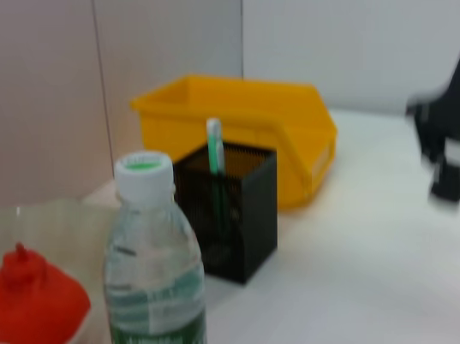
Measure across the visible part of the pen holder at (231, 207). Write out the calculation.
Real span: about 13.0 cm
Edges: (225, 142), (225, 279)
Span in pixels = 279 - 142 = 137 px
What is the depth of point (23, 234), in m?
0.495
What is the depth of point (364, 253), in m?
0.511
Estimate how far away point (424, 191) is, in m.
0.636
